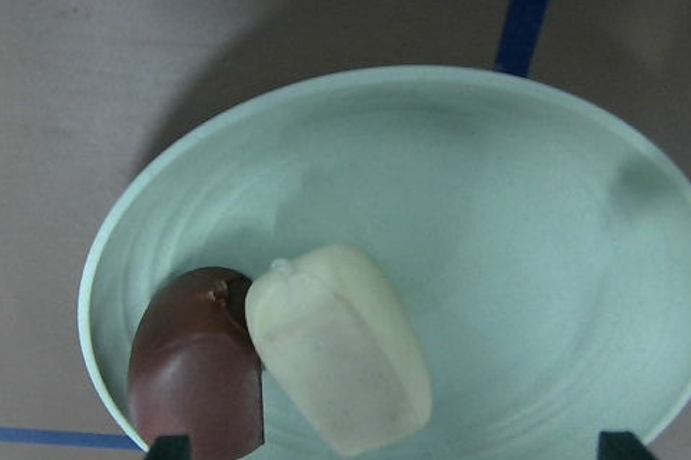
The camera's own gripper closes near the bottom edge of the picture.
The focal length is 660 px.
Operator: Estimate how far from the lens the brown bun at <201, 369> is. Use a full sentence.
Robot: The range from the camera to the brown bun at <201, 369> is 19.5 cm.
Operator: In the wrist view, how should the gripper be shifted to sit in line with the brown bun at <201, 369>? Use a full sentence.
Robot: The lateral and vertical move bringing the gripper in line with the brown bun at <201, 369> is 5.3 cm left and 0.7 cm up.
